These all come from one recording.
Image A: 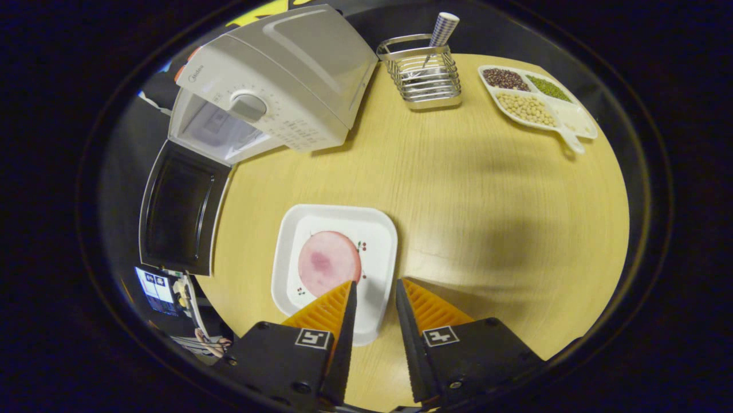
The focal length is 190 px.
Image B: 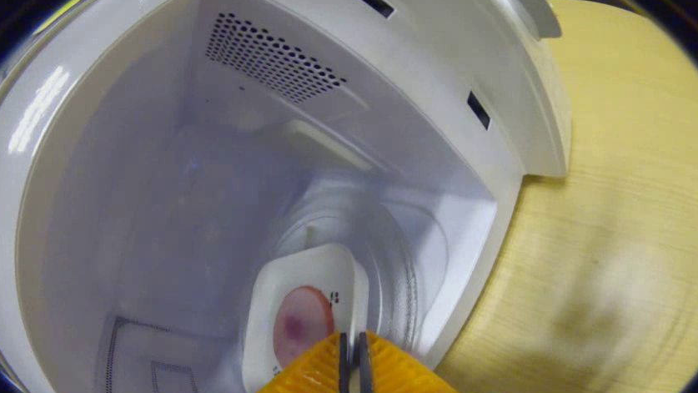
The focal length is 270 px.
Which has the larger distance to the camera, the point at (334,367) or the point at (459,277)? the point at (459,277)
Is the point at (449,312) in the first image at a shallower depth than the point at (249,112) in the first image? yes
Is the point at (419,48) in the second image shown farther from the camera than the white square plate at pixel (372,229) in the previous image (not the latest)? no
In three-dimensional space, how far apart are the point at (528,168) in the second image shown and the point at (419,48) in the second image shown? 0.124 m
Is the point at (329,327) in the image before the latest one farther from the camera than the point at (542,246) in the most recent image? no
